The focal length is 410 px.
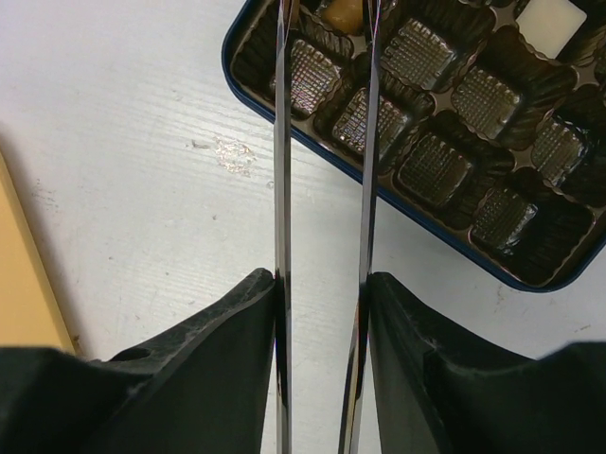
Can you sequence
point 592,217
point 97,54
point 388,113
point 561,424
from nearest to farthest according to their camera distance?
1. point 561,424
2. point 592,217
3. point 388,113
4. point 97,54

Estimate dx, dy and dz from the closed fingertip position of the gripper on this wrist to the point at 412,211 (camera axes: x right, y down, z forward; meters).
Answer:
(0.040, -0.025, 0.025)

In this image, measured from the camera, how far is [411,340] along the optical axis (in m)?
0.080

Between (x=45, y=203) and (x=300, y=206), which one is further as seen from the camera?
(x=45, y=203)

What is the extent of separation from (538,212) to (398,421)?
17.4cm

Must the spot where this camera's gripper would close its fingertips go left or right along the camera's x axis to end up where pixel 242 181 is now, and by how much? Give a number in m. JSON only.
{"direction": "left", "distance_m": 0.041}

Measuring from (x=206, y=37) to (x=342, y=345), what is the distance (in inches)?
7.63

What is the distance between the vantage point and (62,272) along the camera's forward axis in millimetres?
264

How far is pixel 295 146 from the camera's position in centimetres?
23.4

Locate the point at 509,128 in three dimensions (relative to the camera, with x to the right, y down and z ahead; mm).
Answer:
(108, -52, 208)

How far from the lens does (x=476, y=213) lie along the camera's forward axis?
18.3 cm

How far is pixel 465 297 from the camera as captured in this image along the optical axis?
0.762ft

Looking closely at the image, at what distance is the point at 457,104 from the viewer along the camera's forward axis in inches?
8.45

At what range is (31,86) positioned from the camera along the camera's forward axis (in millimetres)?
249

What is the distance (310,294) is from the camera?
0.802ft

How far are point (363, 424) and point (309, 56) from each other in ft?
0.718

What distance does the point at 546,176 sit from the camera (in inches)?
8.39

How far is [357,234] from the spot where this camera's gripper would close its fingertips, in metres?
0.091

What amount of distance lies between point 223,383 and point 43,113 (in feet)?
0.797

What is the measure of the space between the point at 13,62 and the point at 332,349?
252 mm

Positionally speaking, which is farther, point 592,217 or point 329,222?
point 329,222

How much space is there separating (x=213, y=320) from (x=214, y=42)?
188mm

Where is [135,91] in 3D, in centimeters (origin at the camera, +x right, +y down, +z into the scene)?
(-9.5, -7.8, 24.1)

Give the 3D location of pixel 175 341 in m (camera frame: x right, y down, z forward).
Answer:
(-0.025, 0.022, 0.081)

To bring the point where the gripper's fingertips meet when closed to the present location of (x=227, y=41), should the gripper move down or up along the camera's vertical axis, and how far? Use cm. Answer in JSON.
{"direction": "up", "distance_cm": 9.7}

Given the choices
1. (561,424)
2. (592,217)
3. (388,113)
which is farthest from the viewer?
(388,113)

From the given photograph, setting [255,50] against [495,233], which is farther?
[495,233]
